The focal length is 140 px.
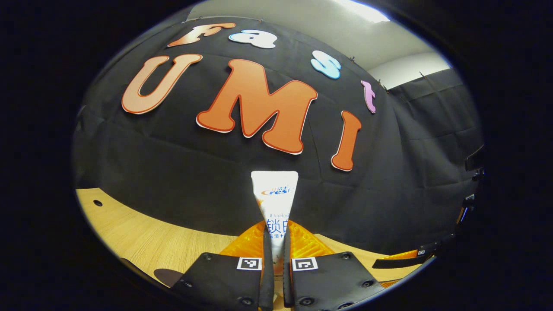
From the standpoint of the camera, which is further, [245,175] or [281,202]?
[245,175]

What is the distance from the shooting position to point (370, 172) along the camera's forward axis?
705mm

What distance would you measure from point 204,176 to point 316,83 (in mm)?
629

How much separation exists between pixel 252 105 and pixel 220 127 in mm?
134

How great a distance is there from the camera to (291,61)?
46.9 centimetres

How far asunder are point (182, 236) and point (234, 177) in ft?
1.007

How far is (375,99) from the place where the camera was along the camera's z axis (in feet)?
2.471

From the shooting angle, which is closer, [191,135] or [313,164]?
[191,135]

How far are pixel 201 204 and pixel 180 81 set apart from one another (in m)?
0.476

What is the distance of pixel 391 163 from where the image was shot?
2.497 feet

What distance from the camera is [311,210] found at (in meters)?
0.558

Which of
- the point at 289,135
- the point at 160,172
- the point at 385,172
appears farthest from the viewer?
the point at 385,172

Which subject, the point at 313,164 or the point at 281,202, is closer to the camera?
the point at 281,202

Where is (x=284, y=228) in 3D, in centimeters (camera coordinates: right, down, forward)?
(0.7, 6.6, 10.1)

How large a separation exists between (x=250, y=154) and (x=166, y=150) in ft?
0.913

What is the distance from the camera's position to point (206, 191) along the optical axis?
0.387m

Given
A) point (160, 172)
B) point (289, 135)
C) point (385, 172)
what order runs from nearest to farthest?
point (160, 172) < point (289, 135) < point (385, 172)

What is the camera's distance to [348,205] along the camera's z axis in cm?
66.7

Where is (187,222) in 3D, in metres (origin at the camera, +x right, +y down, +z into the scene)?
(-0.311, 0.252, 0.360)

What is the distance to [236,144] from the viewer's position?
0.418 meters

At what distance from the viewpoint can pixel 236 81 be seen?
38.7 centimetres

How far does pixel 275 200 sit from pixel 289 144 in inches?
15.42

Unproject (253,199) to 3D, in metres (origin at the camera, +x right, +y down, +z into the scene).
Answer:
(-0.079, 0.160, 0.453)
